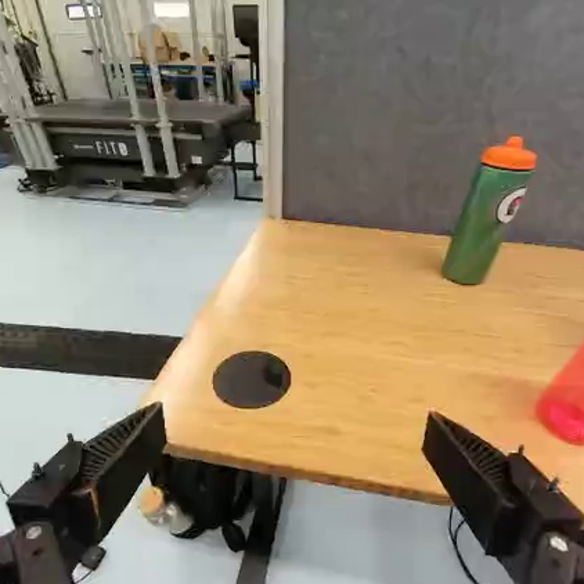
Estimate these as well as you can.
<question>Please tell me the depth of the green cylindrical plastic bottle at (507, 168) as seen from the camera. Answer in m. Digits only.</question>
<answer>0.453</answer>
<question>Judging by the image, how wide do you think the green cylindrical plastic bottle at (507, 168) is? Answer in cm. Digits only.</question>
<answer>7.3</answer>
